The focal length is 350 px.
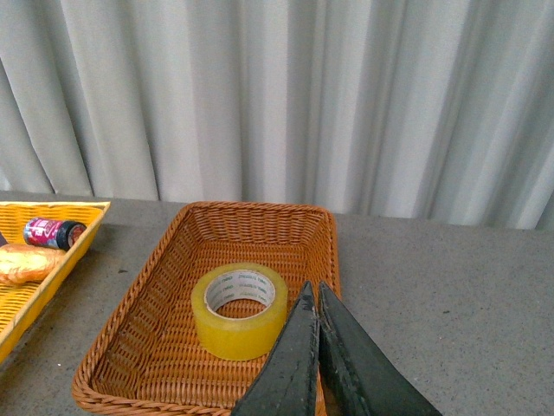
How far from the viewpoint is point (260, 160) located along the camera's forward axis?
0.662 m

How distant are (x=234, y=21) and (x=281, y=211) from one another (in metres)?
0.311

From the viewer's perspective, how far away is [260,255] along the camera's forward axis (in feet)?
1.796

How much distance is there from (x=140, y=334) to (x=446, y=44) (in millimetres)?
581

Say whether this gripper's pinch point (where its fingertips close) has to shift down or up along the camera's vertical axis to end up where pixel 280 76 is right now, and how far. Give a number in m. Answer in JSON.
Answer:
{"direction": "up", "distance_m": 0.245}

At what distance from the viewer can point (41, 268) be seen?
0.477m

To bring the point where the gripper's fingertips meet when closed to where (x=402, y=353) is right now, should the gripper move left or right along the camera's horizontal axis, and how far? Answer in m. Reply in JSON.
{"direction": "right", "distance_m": 0.141}

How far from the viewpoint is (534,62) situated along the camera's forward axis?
1.684 ft

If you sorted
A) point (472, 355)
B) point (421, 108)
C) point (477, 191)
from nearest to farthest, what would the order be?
point (472, 355) → point (421, 108) → point (477, 191)

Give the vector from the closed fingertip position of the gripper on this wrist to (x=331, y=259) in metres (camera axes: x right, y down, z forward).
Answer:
(0.064, 0.040, 0.356)

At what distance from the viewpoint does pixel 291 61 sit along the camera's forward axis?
0.552 meters

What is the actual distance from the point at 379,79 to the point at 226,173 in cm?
32.1

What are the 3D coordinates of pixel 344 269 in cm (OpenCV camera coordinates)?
(10.5, 9.0, 53.9)

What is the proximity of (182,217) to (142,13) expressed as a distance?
1.091 ft

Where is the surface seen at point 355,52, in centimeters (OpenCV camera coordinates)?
(12.4, -25.4, 54.6)

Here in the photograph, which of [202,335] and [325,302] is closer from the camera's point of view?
[325,302]

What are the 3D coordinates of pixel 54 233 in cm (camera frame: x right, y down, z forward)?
(-34.4, 3.3, 52.8)

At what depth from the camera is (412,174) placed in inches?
25.00

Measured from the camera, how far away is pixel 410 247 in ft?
1.948

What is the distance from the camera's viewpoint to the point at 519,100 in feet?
1.777

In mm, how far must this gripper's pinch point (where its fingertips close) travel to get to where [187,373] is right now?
324

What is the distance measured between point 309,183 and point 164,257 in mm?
342

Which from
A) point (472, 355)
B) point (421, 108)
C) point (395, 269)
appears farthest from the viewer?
point (421, 108)

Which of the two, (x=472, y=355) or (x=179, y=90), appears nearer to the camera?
(x=472, y=355)

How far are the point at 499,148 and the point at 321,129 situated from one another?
1.007ft

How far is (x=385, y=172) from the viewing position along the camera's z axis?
0.669 m
